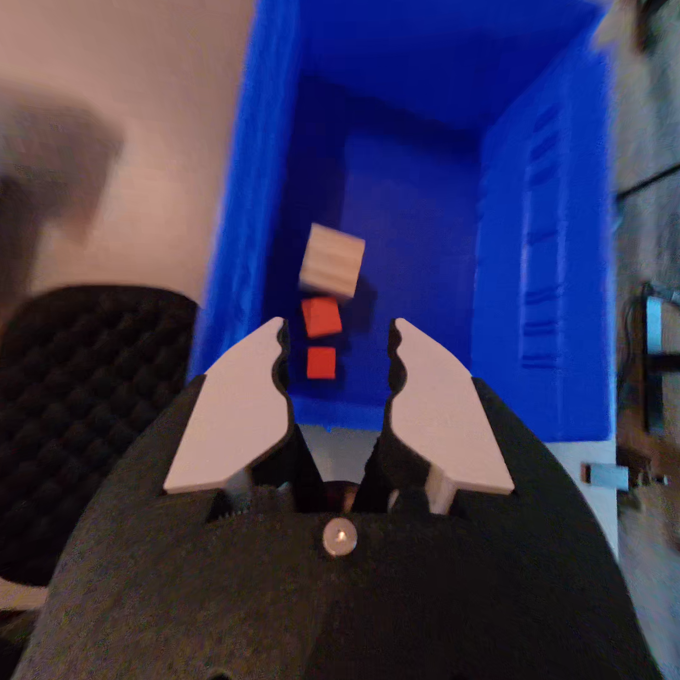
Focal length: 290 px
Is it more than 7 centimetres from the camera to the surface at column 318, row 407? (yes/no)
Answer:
Yes
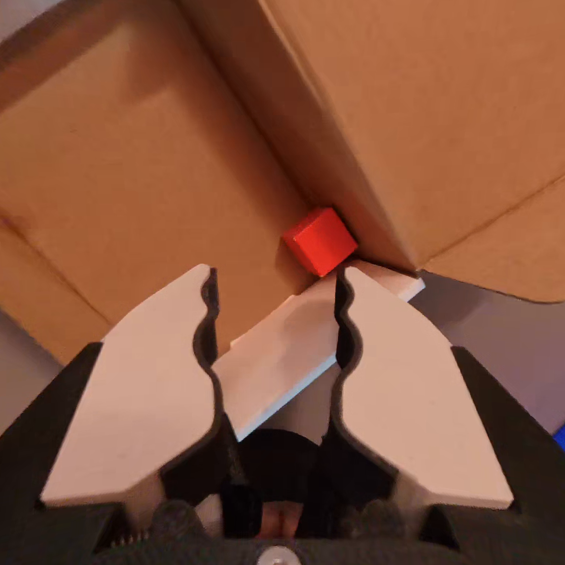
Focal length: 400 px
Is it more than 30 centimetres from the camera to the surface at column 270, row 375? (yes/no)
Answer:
No
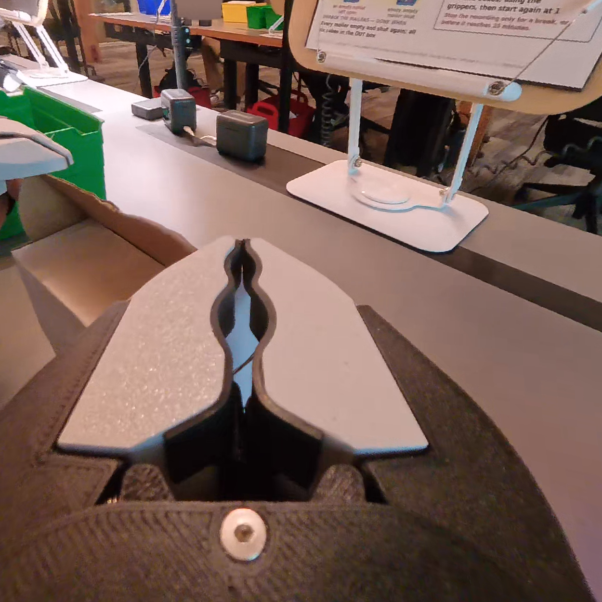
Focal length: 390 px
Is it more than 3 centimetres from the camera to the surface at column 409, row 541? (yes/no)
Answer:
Yes
